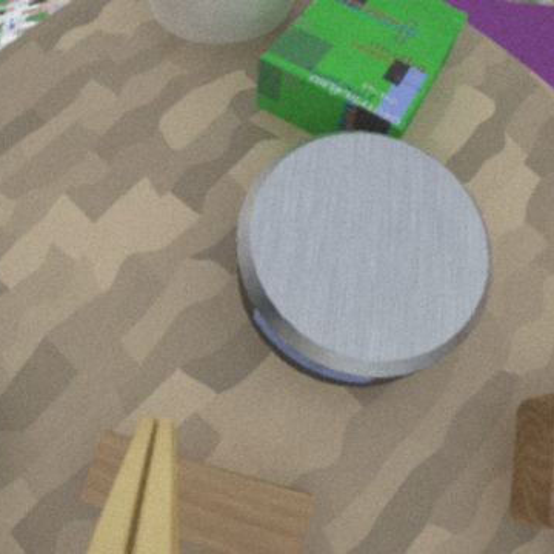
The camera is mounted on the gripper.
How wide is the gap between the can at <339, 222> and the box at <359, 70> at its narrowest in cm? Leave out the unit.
0.4

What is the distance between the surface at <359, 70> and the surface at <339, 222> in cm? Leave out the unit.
7.0

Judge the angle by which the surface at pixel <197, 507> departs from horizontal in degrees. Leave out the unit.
0

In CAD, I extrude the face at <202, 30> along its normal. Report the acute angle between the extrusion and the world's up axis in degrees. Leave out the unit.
82

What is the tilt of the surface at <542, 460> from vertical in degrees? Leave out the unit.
0

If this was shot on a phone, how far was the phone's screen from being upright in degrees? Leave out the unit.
70

